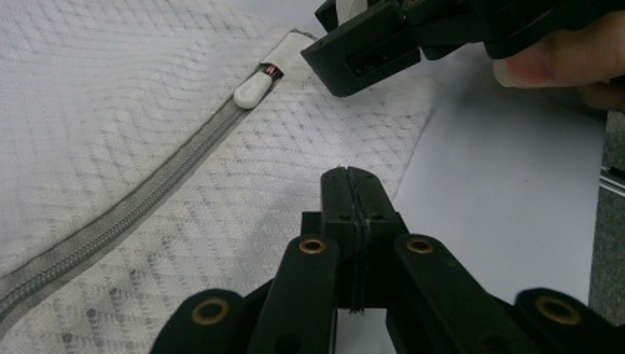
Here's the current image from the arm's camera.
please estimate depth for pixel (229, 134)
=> 0.126 m
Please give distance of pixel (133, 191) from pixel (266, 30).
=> 0.103 m
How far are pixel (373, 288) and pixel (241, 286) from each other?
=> 0.043 m
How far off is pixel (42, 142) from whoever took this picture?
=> 0.118 m
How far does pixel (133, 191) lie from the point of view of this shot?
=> 0.110 m
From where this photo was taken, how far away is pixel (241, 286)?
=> 0.097 m
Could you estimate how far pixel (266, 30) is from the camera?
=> 0.163 m
